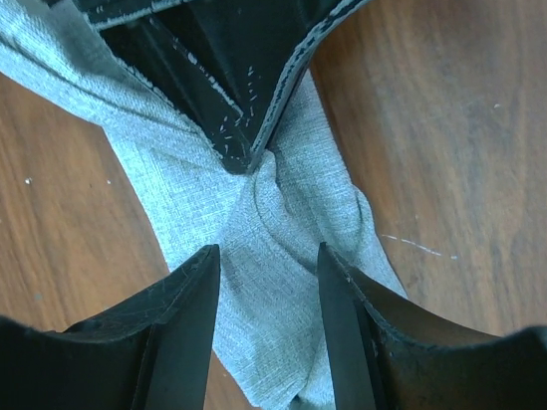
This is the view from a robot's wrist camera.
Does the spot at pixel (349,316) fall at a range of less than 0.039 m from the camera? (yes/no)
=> no
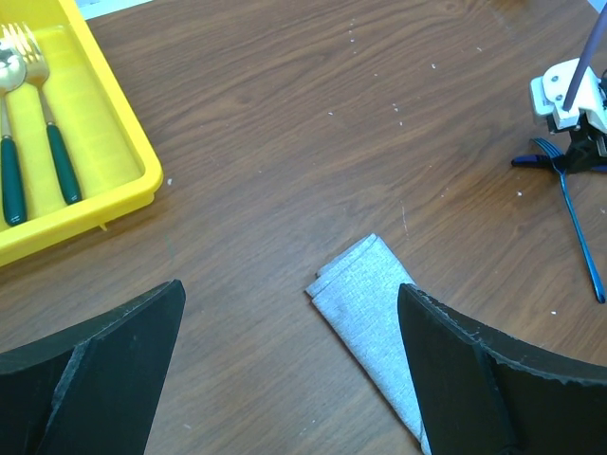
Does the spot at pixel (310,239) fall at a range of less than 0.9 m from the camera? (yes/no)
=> yes
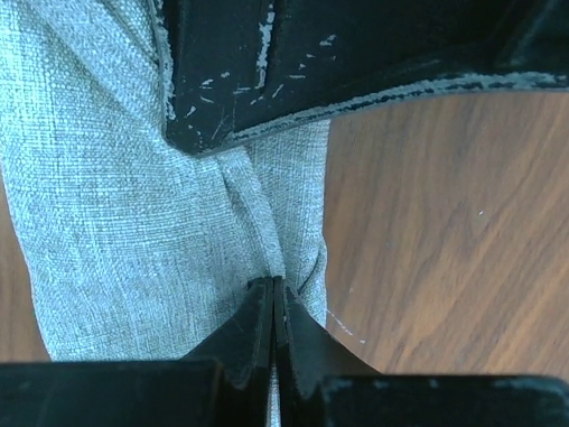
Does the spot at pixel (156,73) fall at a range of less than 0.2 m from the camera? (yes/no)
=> yes
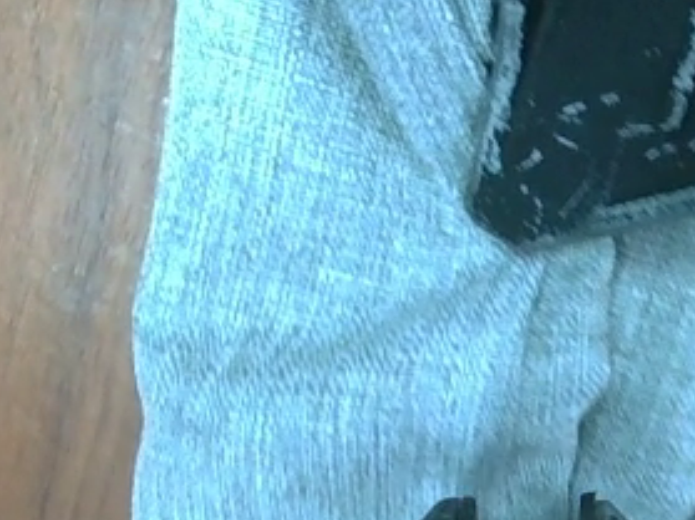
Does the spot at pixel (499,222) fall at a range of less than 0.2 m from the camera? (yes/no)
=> yes
